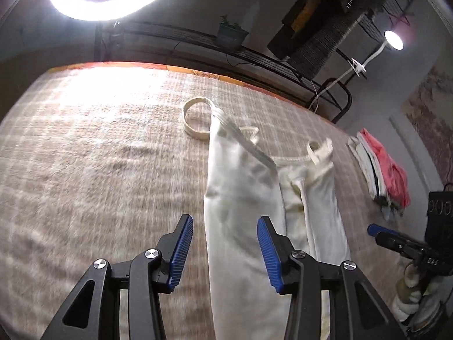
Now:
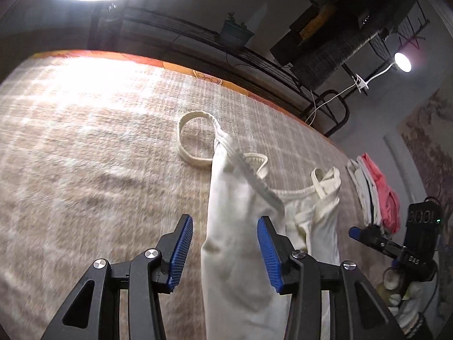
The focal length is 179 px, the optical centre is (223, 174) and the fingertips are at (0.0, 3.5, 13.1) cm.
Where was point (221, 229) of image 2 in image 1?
[218, 176]
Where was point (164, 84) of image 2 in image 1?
[170, 82]
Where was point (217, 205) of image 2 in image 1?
[214, 159]
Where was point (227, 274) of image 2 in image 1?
[226, 214]
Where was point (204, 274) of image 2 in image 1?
[206, 218]
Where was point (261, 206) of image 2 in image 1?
[253, 162]
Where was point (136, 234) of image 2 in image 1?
[151, 187]
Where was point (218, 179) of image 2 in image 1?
[214, 140]
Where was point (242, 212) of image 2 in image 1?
[235, 163]
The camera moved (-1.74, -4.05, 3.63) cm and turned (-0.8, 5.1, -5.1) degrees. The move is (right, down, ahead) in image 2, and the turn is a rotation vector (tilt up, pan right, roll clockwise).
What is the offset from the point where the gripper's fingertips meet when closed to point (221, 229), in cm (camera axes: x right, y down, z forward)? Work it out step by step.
In image 1: (218, 176)
Lens distortion: small
With the camera's turn undone = (218, 176) rotated by (0.8, -5.1, 5.1) degrees = (202, 172)
Disparity in y = 172 − 229 = -57 px
Pixels from centre = 172 − 174 = -2 px
Depth = (focal length × move down − pixels from centre × move ahead) / disparity = (179 × (-4.05) − (-2) × 3.63) / (-57) = (-724.95 − (-7.26)) / (-57) = -717.69 / (-57) = 12.6 cm
Right of the camera = (x − centre x) × depth / focal length = (221 − 223) × 12.6 / 179 = -0.1 cm
Down from the camera = (y − centre y) × depth / focal length = (229 − 174) × 12.6 / 179 = 3.9 cm
Offset = (right, down, depth) − fingertips = (-0.1, 3.9, 12.6) − (0.0, 3.5, 13.1) = (-0.1, 0.4, -0.5) cm
Would closing now pinch that exact spot? yes
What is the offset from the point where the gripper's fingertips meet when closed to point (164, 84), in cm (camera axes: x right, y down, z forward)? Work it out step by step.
In image 1: (170, 82)
Lens distortion: too large to triangulate
Estimated depth ≈ 20.5 cm
Right of the camera ≈ -7.7 cm
Down from the camera ≈ -11.7 cm
Offset = (right, down, depth) − fingertips = (-7.7, -11.7, 20.5) − (0.0, 3.5, 13.1) = (-7.7, -15.2, 7.4) cm
Would closing now pinch that exact spot? no
